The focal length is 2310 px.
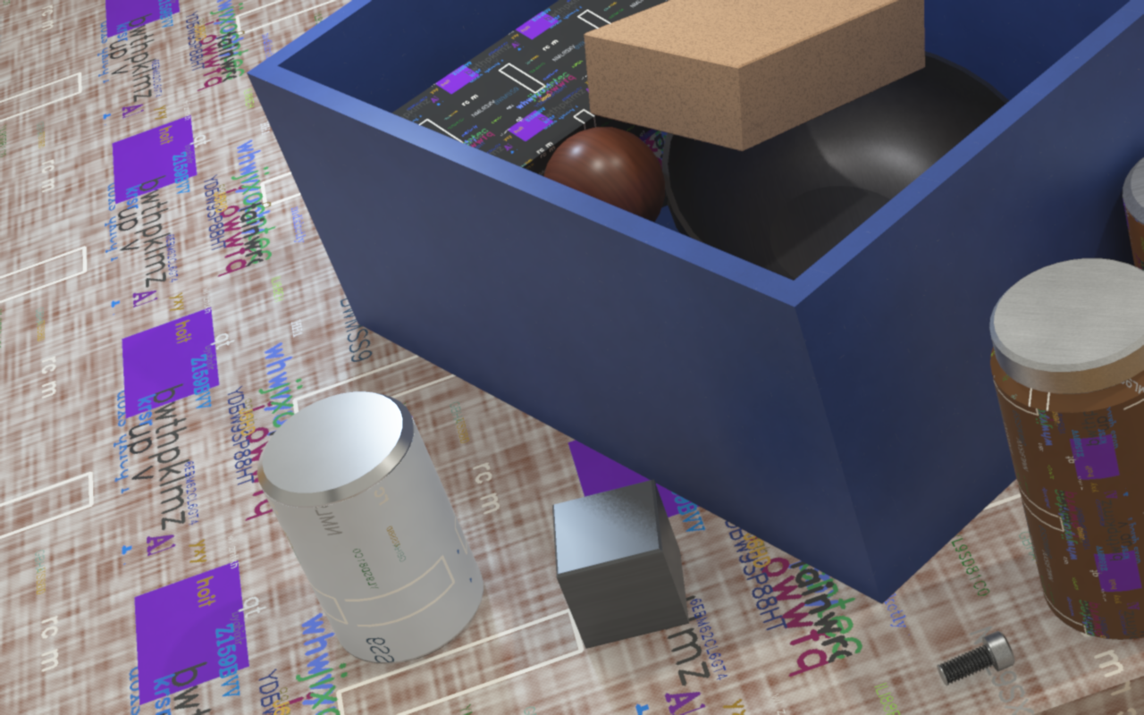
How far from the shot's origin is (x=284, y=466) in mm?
1026

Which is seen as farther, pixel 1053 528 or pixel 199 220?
pixel 199 220

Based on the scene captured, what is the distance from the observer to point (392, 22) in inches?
48.26

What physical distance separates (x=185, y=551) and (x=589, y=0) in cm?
36.2

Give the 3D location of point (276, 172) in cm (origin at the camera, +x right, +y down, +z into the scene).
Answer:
(-18.4, -11.5, 144.5)

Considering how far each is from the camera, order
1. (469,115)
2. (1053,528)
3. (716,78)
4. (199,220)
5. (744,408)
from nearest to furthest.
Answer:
(1053,528) < (744,408) < (716,78) < (469,115) < (199,220)

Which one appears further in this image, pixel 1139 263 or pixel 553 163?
pixel 553 163

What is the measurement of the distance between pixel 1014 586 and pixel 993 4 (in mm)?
333

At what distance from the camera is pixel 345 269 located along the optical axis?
1.255m

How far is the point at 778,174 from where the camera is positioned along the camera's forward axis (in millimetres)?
1214

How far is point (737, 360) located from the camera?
0.974m

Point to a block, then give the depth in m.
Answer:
(619, 564), 1.010 m

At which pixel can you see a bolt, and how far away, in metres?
(979, 659), 0.956 metres

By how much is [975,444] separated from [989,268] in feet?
0.274

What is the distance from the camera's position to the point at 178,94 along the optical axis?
61.50 inches

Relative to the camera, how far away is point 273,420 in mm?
1245

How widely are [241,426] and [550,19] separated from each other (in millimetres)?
275

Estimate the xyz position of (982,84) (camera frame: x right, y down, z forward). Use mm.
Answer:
(210, -140, 1184)

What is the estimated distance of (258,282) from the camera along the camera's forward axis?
1.354 m
